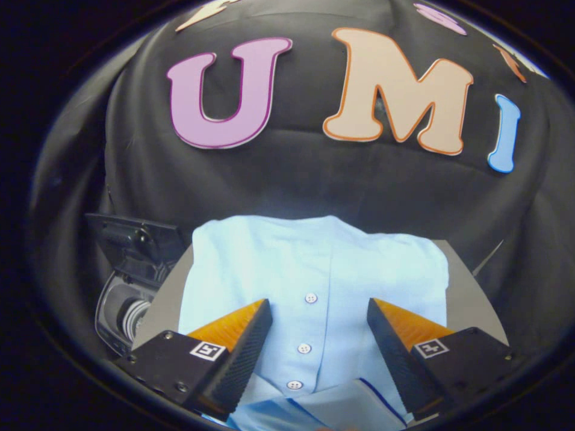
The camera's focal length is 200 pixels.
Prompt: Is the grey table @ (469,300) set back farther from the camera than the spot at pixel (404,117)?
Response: No

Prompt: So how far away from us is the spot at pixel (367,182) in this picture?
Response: About 37.9 centimetres

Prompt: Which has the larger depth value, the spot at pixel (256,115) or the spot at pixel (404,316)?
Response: The spot at pixel (256,115)

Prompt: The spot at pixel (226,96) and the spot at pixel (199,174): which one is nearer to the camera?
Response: The spot at pixel (226,96)

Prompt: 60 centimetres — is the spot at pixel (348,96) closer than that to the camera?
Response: Yes

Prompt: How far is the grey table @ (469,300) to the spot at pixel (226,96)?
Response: About 53.7 centimetres

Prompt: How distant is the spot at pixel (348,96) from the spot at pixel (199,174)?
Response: About 37.6 centimetres

